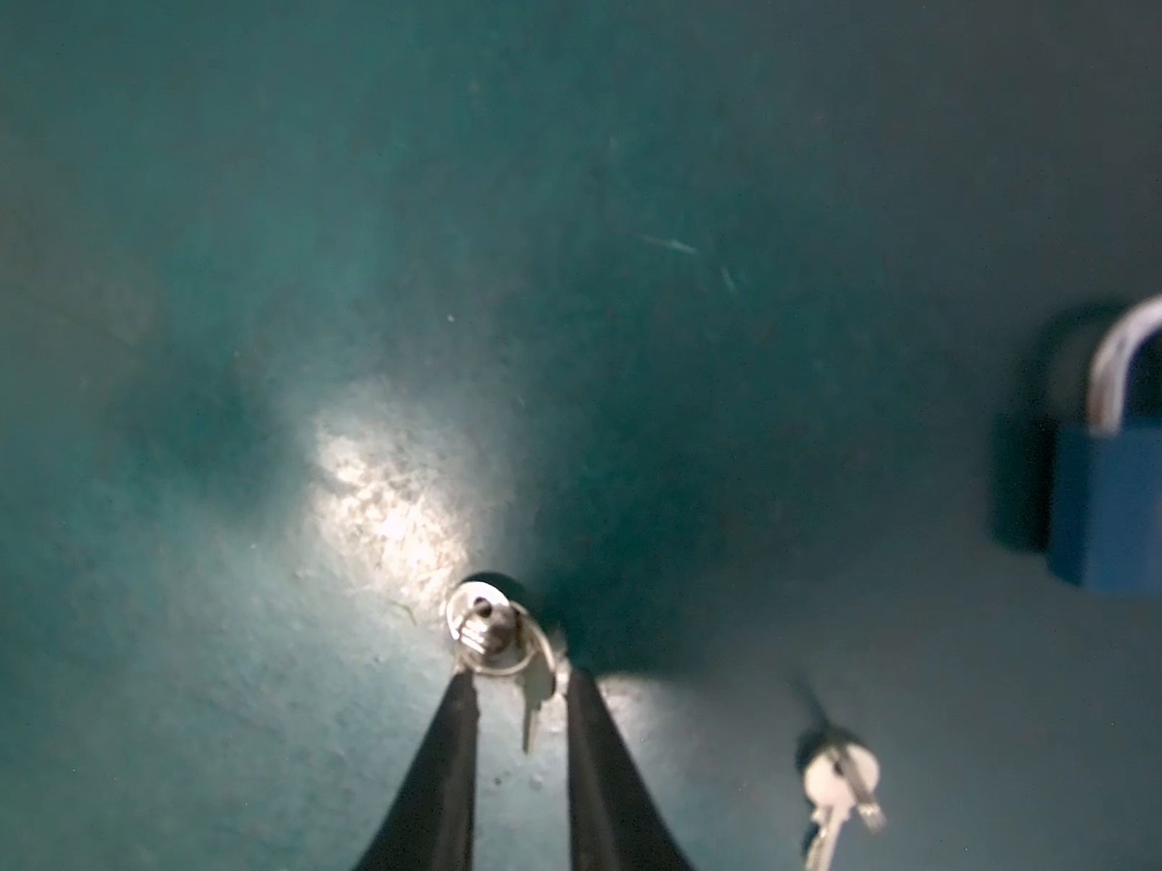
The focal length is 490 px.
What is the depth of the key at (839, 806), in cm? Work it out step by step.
Real span ≈ 1.3 cm
Edge pixels: (814, 807), (878, 805)
Apparent span = sqrt((878 - 814)^2 + (807 - 805)^2) = 64 px
Distance from the camera = focal length * real span / apparent span = 490 * 1.3 / 64 = 10.0 cm
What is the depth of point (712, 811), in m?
0.10
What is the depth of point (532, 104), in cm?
8.3
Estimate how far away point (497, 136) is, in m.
0.09
